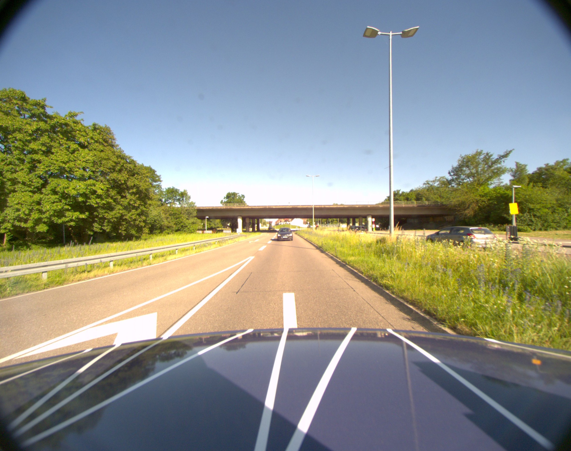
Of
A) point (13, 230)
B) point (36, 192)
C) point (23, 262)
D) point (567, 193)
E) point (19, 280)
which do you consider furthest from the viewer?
point (567, 193)

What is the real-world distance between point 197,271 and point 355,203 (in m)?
46.0

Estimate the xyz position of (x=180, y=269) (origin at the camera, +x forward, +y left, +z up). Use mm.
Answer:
(8810, 4654, -1847)

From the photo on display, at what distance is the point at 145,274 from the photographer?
324 inches

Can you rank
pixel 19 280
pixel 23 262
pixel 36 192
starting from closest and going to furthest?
pixel 19 280 → pixel 23 262 → pixel 36 192

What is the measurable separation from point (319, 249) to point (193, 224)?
41503 millimetres

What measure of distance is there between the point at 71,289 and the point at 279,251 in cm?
962

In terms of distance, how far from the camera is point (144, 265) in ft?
32.2

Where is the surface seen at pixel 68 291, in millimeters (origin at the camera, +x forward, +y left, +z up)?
(6255, 6812, -1990)

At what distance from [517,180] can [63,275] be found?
7024 cm

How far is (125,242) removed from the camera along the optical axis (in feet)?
64.5

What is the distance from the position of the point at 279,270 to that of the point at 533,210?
169 feet

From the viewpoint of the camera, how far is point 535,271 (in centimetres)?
355

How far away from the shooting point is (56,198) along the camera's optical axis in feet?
42.4

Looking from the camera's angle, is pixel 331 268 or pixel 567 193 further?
pixel 567 193

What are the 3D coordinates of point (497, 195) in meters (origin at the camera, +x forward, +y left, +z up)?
(40.25, -42.23, 6.44)

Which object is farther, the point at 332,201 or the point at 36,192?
the point at 332,201

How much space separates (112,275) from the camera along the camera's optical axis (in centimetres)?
802

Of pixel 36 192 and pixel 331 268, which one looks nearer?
pixel 331 268

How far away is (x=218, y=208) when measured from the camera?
51904 mm

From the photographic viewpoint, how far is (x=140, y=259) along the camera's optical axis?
35.4 ft

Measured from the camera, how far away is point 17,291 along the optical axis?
231 inches

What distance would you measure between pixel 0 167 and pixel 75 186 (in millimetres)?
3122
